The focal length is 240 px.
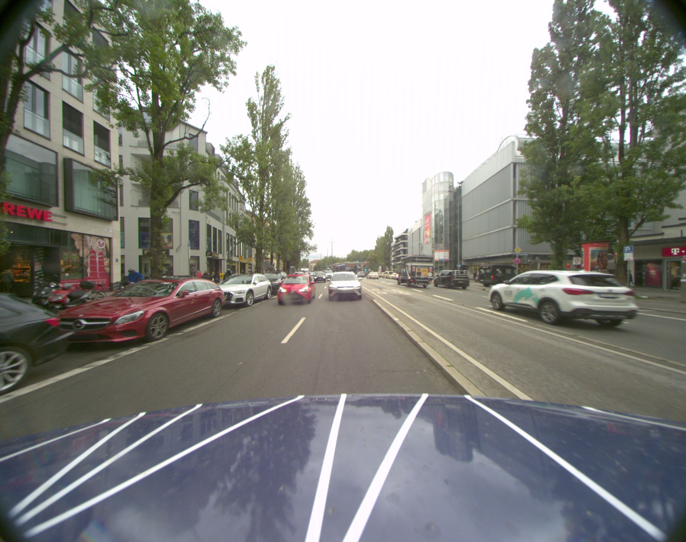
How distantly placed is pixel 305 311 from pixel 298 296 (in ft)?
4.77

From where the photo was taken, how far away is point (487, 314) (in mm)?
9502

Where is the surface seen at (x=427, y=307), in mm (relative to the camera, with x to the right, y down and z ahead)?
(3656, 1474, 10592)

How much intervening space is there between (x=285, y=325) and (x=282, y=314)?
2.29m

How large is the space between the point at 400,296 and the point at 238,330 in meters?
10.2

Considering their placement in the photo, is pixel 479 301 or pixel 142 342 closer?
pixel 142 342

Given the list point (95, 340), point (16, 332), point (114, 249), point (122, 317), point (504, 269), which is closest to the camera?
point (16, 332)

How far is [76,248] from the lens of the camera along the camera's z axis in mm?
15053

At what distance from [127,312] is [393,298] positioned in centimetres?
1135

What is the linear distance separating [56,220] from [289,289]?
48.1ft

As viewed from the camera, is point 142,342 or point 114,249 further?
point 114,249

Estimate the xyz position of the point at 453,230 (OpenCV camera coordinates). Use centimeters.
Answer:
(2361, -924, 5216)

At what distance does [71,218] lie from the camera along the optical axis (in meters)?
14.7

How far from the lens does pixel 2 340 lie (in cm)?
326

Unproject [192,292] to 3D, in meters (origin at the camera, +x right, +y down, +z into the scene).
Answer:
(-4.59, 0.57, 7.31)

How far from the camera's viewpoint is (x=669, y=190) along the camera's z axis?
43.1 feet

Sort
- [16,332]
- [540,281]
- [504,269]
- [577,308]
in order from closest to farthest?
[16,332], [577,308], [540,281], [504,269]

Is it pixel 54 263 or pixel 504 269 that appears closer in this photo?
pixel 54 263

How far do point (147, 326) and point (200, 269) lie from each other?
1085 inches

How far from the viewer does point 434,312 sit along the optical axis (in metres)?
9.24

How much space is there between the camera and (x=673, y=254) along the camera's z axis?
19.2m

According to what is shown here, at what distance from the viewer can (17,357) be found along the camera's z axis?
3350mm

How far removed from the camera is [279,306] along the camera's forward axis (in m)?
11.8
